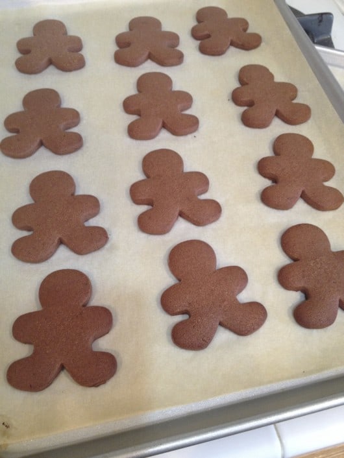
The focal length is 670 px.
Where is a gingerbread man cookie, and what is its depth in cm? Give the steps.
Location: (63, 335)
Endpoints: (46, 387), (80, 272)
Size in pixels = sqrt((80 - 46)^2 + (387 - 272)^2) = 120 px
Actual size: about 8.2 cm
Distance from the camera = focal length * actual size / size in pixels = 670 * 8.2 / 120 = 45.8 cm
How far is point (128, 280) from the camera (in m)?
0.489
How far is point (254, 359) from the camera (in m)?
0.456
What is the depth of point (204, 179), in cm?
53.6
